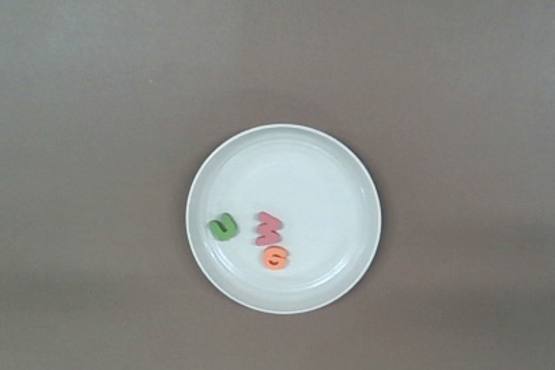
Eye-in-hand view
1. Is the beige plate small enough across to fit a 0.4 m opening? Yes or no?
yes
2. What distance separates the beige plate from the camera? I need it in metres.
0.547 m
